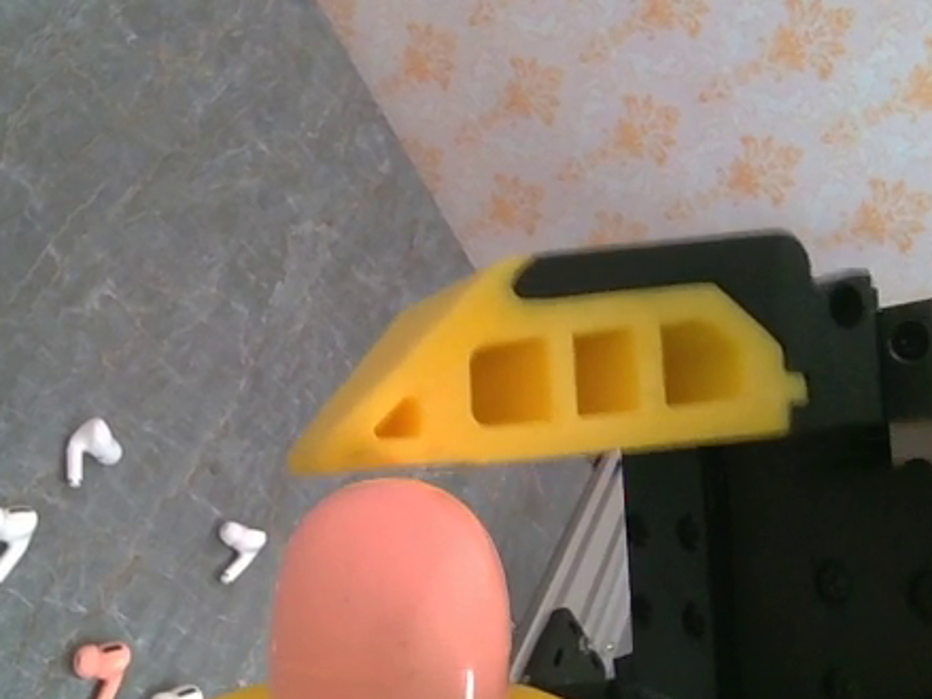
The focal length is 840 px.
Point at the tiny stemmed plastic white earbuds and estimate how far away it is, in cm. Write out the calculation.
Location: (7, 540)
Edges: (6, 508), (6, 578)
Apparent span = 578 - 508 = 70 px
Real span ≈ 2.8 cm
Distance = focal length * real span / apparent span = 840 * 2.8 / 70 = 33.6 cm
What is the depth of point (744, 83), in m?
0.603
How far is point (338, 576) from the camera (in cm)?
6.7
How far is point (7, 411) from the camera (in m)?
0.359
